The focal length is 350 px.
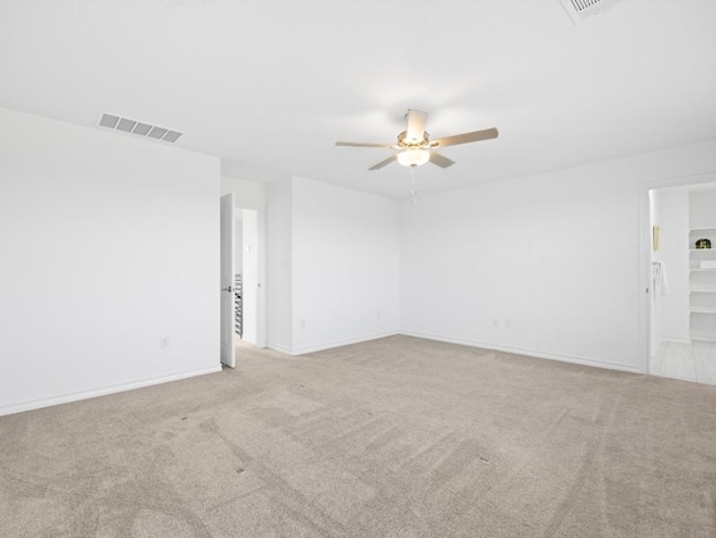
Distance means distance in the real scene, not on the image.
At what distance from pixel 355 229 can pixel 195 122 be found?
3.17 metres

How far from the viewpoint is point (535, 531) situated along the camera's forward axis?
1622 mm

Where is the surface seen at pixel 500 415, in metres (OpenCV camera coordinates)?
(1.20, 1.23, 2.93)

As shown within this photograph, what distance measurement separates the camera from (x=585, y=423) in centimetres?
275

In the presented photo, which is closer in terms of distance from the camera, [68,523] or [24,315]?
[68,523]

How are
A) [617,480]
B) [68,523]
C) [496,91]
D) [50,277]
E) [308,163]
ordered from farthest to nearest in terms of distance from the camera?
[308,163] → [50,277] → [496,91] → [617,480] → [68,523]

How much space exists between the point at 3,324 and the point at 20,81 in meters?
1.91

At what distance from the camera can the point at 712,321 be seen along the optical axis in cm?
574

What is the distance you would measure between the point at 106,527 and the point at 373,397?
215 cm

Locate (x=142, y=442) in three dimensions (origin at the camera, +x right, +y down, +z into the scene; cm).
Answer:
(-150, 121, 246)

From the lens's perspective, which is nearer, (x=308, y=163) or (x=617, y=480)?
(x=617, y=480)

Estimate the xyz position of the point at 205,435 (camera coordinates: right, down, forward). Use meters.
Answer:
(-1.11, 1.21, 2.57)

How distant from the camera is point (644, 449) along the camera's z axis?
235 centimetres

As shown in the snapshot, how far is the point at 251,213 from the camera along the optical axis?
19.1 feet

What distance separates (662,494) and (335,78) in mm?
3181

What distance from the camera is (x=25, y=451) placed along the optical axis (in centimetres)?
235

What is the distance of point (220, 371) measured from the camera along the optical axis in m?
4.20

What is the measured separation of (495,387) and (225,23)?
377 centimetres

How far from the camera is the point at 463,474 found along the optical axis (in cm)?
207

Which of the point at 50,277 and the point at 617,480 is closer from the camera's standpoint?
the point at 617,480

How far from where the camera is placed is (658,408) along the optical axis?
303cm

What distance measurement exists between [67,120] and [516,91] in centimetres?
384

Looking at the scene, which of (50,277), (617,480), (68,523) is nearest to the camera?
(68,523)
